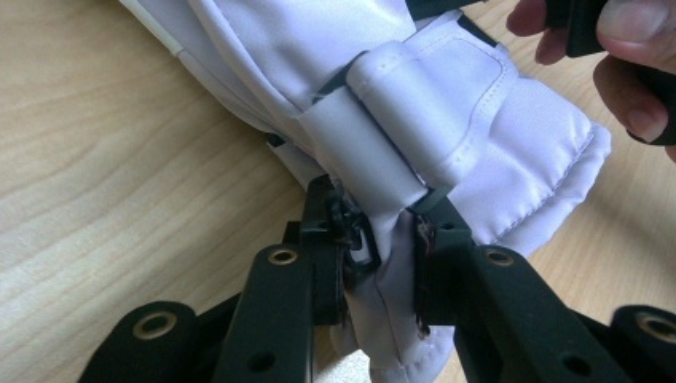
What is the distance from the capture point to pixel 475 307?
7.1 centimetres

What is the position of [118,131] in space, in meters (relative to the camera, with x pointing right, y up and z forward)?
(-0.074, 0.020, 0.117)

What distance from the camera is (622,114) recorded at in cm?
14.1

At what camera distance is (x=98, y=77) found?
12.1 centimetres

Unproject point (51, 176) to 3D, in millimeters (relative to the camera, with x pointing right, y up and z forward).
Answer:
(-87, 5, 104)

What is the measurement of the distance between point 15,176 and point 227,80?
68 mm

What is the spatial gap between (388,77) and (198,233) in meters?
0.078

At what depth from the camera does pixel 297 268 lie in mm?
69

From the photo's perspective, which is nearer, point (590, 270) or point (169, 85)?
point (169, 85)

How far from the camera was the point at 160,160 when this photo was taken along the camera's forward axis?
11.8 centimetres

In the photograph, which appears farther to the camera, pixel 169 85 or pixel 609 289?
pixel 609 289

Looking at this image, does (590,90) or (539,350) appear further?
(590,90)

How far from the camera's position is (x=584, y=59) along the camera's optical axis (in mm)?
262

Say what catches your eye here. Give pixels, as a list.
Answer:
- glove [479, 120]

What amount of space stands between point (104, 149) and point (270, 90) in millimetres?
64

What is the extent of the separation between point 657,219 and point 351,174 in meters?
0.239

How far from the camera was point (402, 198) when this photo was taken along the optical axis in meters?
0.082

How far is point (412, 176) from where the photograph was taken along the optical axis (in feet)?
0.269
